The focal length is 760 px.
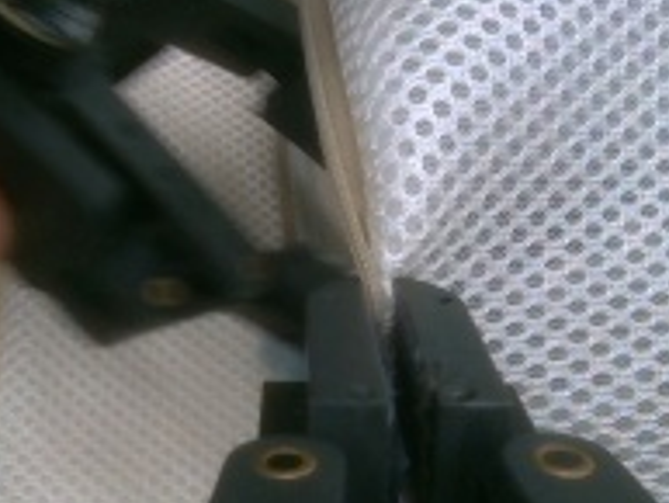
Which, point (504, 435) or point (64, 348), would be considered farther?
point (64, 348)

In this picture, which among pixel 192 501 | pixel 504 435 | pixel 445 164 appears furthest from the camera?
pixel 192 501

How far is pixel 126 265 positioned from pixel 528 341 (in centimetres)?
7.1

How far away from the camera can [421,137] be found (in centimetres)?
11.9

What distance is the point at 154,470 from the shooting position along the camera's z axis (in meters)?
0.185

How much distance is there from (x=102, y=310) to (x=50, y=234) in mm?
19

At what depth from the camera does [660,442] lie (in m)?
0.125

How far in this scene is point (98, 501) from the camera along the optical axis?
7.16 inches

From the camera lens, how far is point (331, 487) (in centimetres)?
6.5

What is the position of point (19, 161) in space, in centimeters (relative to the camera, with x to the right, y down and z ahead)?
(-5.0, -1.4, 11.8)

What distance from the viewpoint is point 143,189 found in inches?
5.06

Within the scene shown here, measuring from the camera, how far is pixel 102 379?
194 mm

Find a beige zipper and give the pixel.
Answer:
(344, 168)

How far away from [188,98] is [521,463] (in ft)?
0.562

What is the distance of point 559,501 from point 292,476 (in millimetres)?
23

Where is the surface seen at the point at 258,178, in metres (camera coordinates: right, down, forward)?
(-0.021, -0.020, 0.207)

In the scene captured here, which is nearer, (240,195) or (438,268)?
(438,268)

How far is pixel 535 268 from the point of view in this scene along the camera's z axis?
131mm
